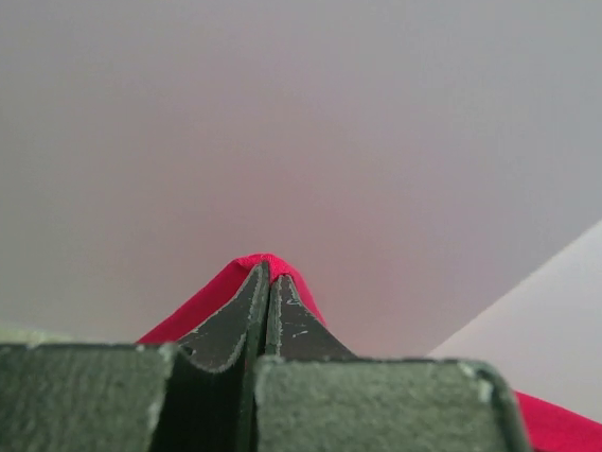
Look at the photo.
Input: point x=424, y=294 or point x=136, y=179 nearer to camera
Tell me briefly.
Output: Going with point x=136, y=179.
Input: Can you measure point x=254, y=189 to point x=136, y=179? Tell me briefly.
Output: The distance is about 15.3 cm.
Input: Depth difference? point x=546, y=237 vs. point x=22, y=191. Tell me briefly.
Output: Around 30.2 cm, I think.
